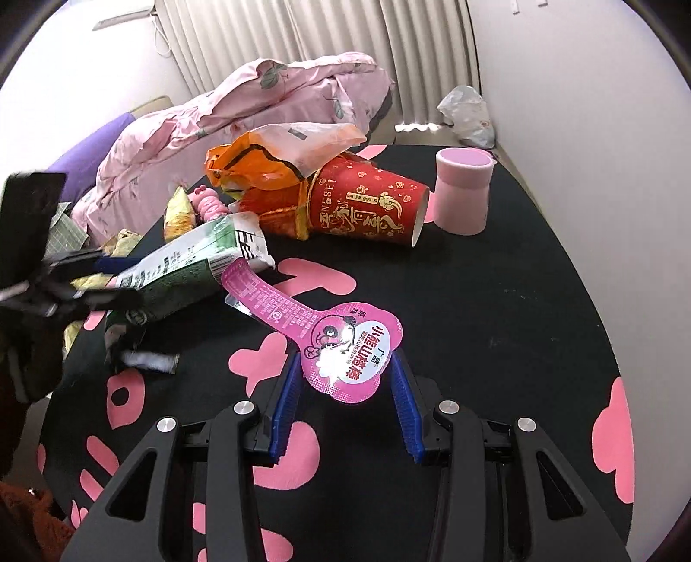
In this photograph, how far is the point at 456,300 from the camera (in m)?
0.17

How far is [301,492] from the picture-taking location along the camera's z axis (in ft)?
0.35

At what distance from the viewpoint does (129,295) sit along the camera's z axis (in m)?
0.14

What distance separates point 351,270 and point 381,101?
1285mm

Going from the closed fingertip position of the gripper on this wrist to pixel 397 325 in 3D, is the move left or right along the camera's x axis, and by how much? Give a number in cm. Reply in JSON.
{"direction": "right", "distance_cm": 2.4}

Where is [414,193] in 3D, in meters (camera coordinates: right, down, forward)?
(0.049, -0.069, 0.179)

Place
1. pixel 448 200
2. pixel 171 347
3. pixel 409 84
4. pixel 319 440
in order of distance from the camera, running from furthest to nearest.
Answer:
pixel 409 84 → pixel 448 200 → pixel 171 347 → pixel 319 440

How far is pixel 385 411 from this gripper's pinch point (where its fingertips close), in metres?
0.03

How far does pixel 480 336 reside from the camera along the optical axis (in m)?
0.15

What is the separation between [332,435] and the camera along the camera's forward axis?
0.13 metres

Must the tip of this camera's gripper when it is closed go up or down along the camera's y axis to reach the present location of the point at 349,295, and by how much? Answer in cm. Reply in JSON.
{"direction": "up", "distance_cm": 3.3}

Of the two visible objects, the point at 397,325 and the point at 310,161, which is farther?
the point at 310,161

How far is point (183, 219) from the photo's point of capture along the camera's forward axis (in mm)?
252

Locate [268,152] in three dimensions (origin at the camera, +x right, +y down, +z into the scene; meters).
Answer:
(-0.058, -0.103, 0.175)

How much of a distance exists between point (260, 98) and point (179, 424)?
0.62 m

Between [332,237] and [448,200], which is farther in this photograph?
[332,237]

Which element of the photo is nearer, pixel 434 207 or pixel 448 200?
pixel 448 200

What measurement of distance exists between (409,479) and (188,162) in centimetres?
83.8

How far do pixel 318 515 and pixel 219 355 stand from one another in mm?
124

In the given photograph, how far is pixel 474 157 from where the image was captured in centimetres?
18.4

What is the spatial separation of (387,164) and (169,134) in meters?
0.72

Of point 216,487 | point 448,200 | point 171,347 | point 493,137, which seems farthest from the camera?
point 493,137

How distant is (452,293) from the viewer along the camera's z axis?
7.00 inches

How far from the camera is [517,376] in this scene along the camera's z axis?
0.13 meters

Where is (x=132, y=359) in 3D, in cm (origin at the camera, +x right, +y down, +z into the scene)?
(-17.3, 5.6, 15.9)

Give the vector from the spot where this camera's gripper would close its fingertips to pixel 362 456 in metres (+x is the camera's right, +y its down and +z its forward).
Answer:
(0.007, 0.047, -0.013)

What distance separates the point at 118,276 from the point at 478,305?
0.30 meters
